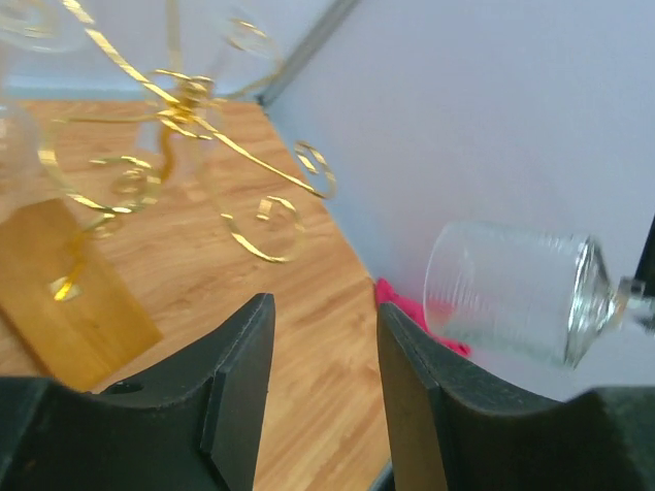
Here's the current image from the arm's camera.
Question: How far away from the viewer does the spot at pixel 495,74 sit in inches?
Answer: about 29.7 inches

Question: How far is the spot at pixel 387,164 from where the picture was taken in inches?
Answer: about 35.5 inches

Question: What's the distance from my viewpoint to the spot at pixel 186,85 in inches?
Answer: about 11.5 inches

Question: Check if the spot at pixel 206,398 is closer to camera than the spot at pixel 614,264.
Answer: yes

